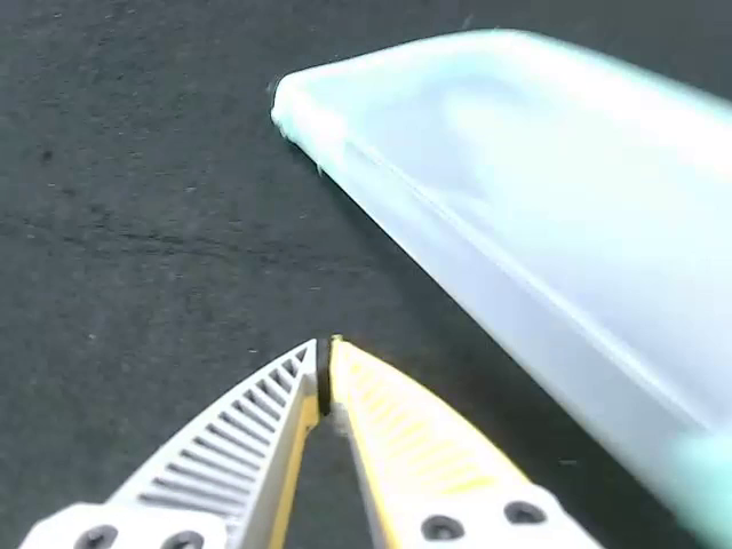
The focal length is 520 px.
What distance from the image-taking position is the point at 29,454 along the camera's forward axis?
20.6cm

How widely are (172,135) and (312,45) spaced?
11.1cm

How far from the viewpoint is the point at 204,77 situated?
33.3 centimetres

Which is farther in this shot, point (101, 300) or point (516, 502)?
point (101, 300)

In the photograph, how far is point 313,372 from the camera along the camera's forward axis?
0.117 metres

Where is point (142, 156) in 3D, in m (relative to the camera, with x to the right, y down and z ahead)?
(-0.127, -0.064, 0.296)

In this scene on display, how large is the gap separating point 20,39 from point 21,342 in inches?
10.86

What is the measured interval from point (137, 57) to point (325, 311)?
24.8 centimetres

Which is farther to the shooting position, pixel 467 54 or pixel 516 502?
pixel 467 54

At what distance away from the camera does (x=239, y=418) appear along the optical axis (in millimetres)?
99

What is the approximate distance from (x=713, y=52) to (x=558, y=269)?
0.202 meters

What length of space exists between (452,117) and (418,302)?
9.9 centimetres

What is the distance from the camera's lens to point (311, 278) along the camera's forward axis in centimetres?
23.8

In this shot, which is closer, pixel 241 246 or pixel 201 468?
pixel 201 468

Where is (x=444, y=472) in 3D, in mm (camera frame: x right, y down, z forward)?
(13, 33, 84)

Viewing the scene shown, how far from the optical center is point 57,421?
0.212m

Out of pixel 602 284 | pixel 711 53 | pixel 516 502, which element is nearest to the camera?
pixel 516 502

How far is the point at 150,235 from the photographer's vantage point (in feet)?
0.858

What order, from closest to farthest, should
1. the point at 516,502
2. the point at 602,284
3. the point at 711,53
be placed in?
the point at 516,502 → the point at 602,284 → the point at 711,53

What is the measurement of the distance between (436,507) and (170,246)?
214 millimetres

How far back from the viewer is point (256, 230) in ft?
0.839

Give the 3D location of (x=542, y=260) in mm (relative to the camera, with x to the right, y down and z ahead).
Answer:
(71, -3, 206)

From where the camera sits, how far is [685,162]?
0.236 meters
